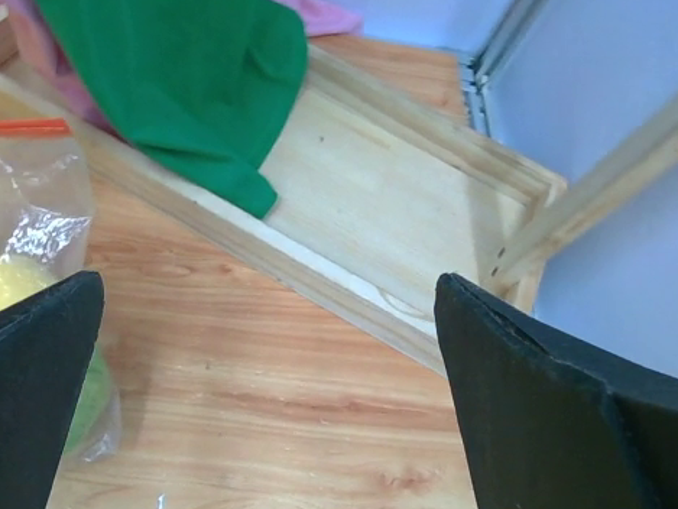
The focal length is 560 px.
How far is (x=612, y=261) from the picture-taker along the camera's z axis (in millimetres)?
499

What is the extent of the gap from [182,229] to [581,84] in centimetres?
41.7

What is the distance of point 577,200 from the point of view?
0.433 meters

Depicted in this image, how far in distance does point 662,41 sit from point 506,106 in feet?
0.787

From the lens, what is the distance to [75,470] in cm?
39.4

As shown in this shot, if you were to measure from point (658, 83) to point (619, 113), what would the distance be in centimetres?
4.4

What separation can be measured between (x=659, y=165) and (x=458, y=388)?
0.987 feet

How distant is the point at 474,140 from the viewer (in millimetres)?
583

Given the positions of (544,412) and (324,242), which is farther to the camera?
(324,242)

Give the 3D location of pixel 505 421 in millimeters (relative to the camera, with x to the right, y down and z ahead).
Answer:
(30, 31, 108)

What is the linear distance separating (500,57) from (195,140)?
45.5 cm

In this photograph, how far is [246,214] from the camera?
1.534 feet

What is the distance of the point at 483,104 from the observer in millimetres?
726

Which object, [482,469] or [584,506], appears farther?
[482,469]

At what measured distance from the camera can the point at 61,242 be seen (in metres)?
0.290

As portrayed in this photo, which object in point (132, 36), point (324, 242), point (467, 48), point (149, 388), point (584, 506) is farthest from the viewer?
point (467, 48)

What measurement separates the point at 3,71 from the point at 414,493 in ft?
1.767

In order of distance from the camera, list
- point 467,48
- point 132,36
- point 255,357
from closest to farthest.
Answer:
1. point 132,36
2. point 255,357
3. point 467,48

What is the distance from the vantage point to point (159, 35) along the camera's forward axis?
42.7cm

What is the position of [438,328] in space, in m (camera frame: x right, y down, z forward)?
(0.026, 0.020, 0.155)

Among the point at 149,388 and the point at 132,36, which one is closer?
the point at 132,36

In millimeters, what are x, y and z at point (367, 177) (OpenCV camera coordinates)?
(29, -80, 580)

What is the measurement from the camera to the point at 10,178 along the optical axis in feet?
0.886
